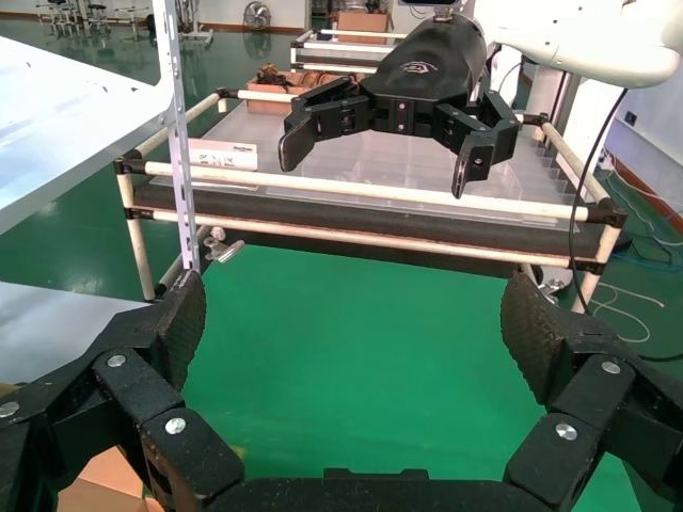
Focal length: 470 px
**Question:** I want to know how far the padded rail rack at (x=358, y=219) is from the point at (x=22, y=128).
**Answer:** 61.8 cm

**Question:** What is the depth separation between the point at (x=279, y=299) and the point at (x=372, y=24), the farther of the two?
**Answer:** 314.4 cm

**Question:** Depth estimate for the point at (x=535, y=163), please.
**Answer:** 124.5 cm

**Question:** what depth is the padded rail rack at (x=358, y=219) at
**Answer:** 98.4 cm

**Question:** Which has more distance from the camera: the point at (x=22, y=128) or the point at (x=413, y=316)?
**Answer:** the point at (x=413, y=316)

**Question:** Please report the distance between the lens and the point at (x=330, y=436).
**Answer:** 52.3 cm

